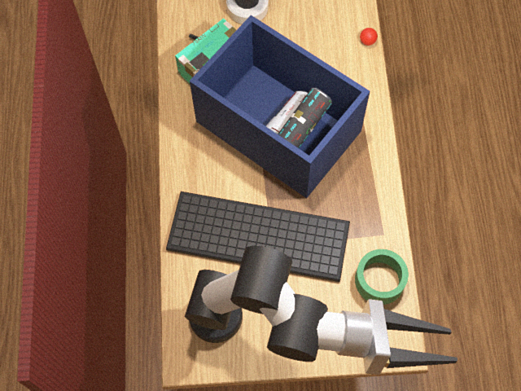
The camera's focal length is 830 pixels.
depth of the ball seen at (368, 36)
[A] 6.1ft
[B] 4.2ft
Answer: A
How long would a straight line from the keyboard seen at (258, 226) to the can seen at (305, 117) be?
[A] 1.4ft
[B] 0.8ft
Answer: B
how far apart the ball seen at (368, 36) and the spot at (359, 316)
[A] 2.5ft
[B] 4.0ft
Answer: A
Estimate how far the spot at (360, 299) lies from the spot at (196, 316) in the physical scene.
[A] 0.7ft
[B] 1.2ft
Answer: B
